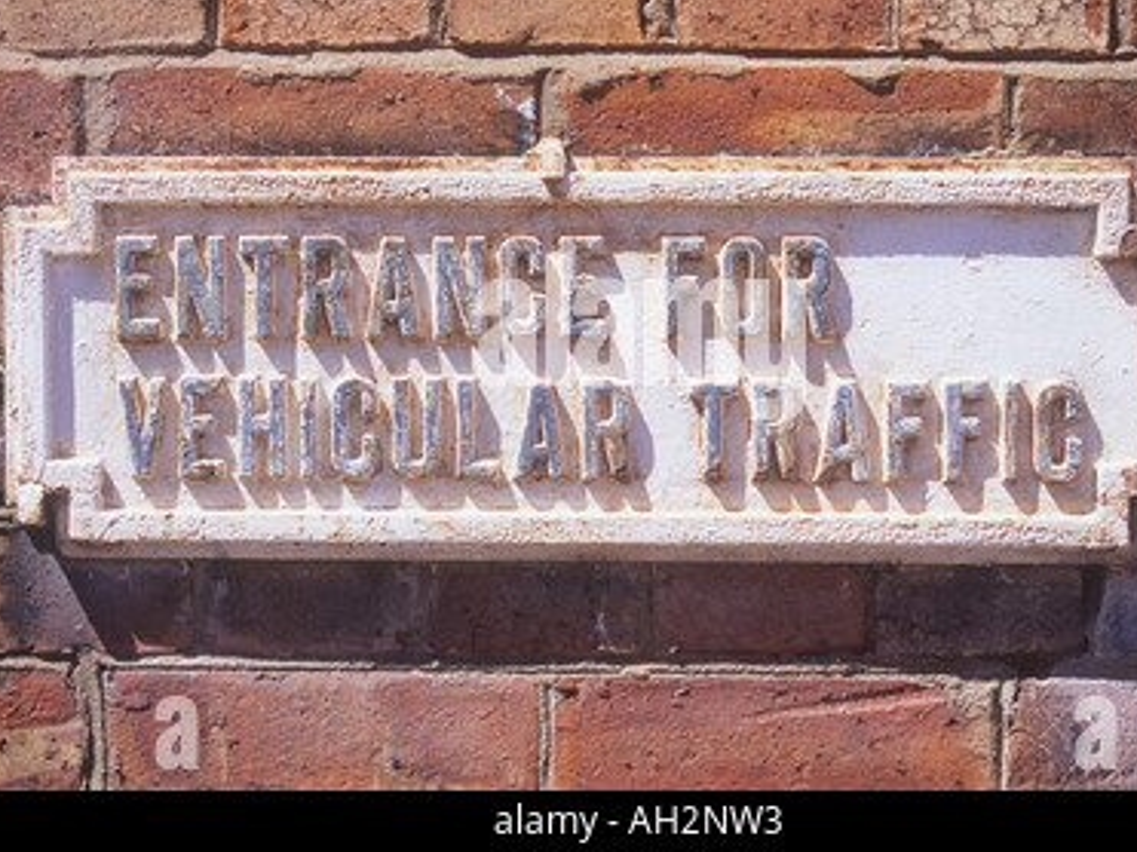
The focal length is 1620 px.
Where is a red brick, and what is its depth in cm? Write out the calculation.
Position in the image: (770, 734)
Opposite edges: (556, 734), (988, 737)
Apparent size = √((988 − 556)² + (737 − 734)²) = 432 px
True size ≈ 21.8 cm
Depth = focal length × true size ÷ apparent size = 1620 × 21.8 ÷ 432 = 81.8 cm
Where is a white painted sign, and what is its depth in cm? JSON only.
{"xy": [596, 357], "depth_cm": 80.2}
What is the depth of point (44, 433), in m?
0.805
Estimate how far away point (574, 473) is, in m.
0.804
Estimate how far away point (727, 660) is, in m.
0.818
